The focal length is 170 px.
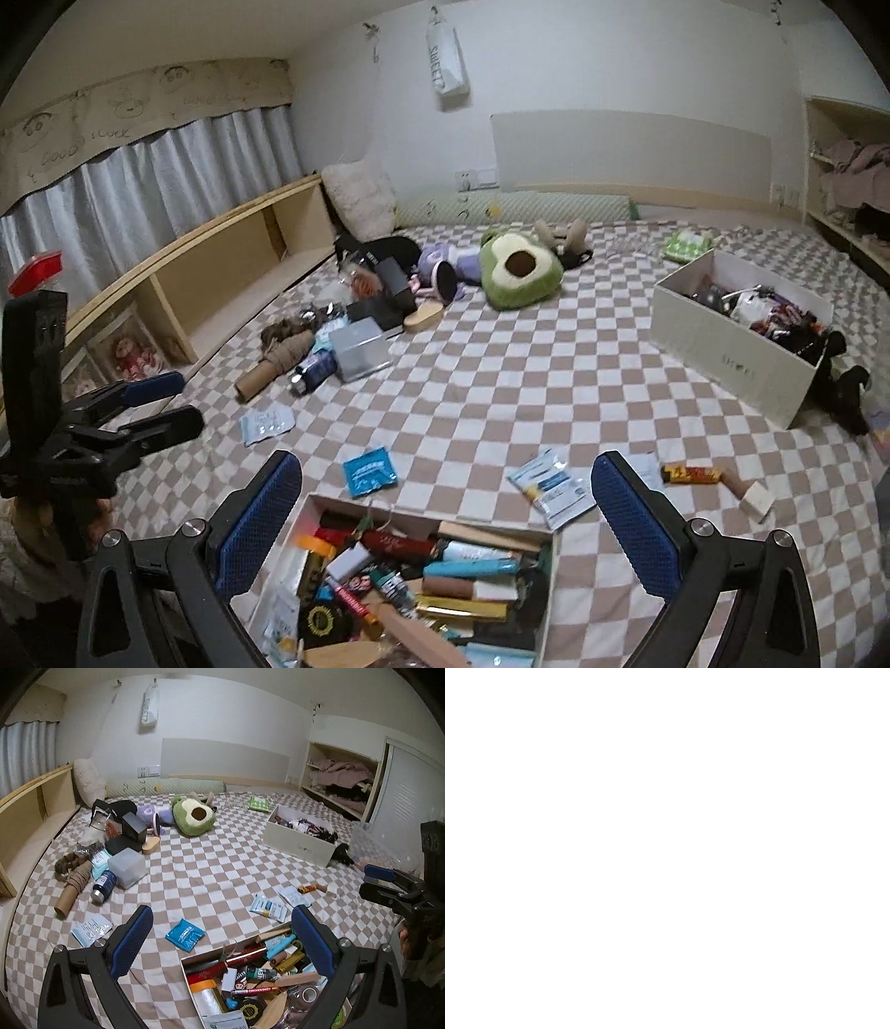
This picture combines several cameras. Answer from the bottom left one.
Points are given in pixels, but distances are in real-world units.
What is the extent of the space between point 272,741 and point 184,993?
171.5 centimetres

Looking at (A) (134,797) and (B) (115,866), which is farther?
(A) (134,797)

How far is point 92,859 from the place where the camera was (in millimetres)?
449

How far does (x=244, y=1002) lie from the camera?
0.205 metres

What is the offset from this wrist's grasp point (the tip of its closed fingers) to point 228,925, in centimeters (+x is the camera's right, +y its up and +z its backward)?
(2.0, -12.8, -25.7)

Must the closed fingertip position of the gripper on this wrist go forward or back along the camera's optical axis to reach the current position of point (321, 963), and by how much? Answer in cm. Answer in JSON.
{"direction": "back", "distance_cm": 6.5}

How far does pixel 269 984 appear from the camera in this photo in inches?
9.56

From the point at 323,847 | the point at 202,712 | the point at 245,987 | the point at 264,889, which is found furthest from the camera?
the point at 202,712

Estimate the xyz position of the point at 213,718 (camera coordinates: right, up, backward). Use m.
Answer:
(-0.053, 1.060, -0.973)

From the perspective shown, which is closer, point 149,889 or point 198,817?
point 149,889

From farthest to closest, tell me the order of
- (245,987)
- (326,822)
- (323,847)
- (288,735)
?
(288,735) > (326,822) > (323,847) > (245,987)

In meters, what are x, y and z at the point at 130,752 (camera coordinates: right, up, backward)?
(-0.656, 0.766, -0.931)

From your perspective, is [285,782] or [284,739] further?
[285,782]

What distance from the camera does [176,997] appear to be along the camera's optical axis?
0.227 meters

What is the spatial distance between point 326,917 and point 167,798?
1061 mm

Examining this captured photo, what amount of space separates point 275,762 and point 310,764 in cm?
41.0

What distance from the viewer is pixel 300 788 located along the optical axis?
161.3 centimetres

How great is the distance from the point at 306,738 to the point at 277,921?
179.0 centimetres

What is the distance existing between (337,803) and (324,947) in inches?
65.14

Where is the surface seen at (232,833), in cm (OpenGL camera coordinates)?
(5.0, 11.3, -76.5)

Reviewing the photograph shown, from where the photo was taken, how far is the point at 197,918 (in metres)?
0.395

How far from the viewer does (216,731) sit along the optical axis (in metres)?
1.044

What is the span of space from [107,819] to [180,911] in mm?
452

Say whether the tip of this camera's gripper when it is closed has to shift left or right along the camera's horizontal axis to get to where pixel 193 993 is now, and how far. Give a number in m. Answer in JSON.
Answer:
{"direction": "left", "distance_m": 0.046}

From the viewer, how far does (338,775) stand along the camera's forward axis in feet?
3.685

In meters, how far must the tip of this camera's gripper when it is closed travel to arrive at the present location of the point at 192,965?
0.236

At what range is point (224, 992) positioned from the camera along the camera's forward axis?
23.0 cm
